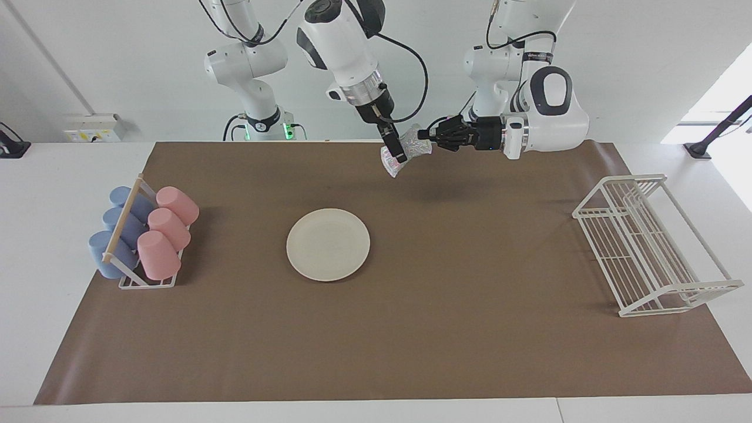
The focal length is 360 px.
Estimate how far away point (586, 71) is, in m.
1.766
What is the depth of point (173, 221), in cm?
87.6
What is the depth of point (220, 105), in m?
1.845
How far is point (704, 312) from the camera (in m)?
0.914
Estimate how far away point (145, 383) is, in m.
0.795
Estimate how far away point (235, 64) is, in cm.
107.8
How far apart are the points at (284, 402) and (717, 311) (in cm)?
109.1
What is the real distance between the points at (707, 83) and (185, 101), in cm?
266.2
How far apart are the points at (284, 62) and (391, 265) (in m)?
0.728
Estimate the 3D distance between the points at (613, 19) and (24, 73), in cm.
266.7
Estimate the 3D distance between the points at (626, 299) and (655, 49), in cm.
142.7
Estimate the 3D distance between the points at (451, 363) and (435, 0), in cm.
138.4
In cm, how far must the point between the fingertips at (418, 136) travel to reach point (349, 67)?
24.8
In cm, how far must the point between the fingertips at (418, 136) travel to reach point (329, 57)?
28.2
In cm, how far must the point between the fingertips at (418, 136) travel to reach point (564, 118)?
30.5
